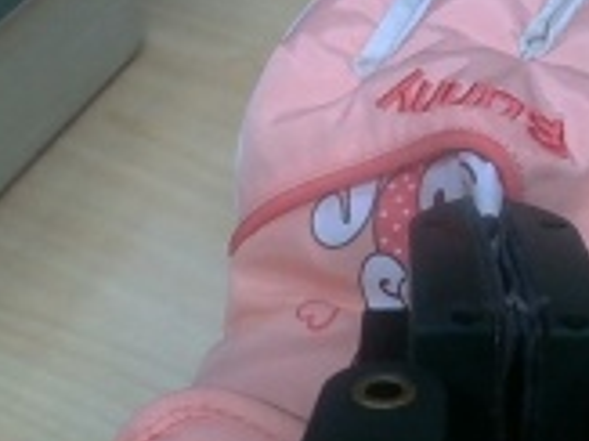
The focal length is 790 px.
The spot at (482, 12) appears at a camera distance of 15.7 centimeters.
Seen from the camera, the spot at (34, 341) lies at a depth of 30.9 centimeters.
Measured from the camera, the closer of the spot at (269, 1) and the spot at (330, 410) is the spot at (330, 410).
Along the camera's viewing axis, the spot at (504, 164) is 12.9 centimeters out.
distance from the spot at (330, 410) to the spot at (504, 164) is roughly 7.3 centimeters
